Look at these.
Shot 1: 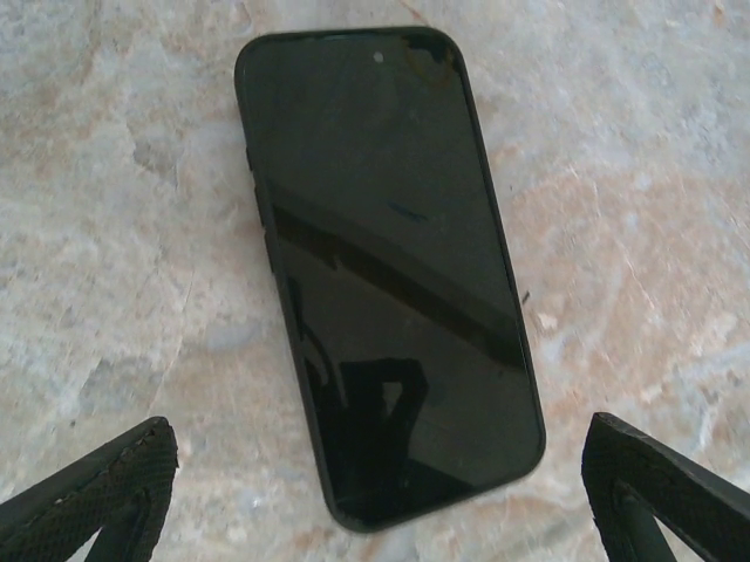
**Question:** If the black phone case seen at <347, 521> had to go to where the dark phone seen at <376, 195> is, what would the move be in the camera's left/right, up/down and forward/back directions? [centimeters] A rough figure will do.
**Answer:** right: 1, up: 10, forward: 1

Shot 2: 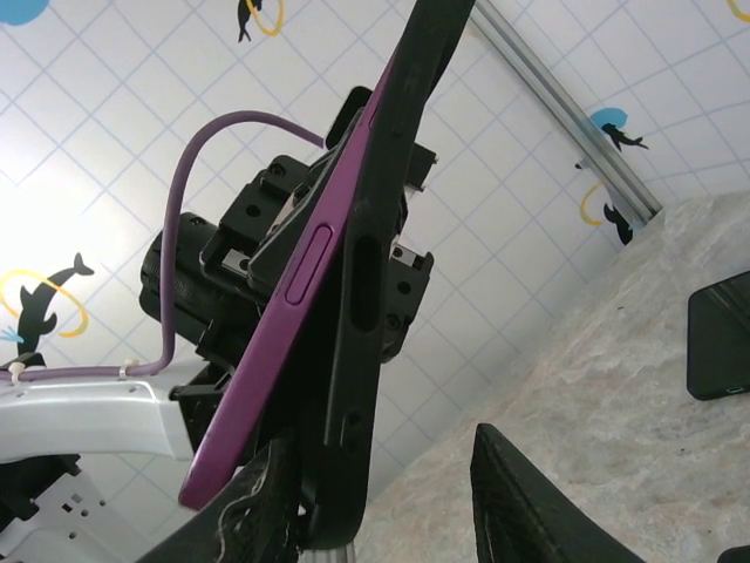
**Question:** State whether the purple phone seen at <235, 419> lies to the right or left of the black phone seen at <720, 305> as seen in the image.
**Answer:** left

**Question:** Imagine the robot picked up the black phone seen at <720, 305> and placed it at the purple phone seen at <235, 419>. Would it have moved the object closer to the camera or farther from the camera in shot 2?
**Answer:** closer

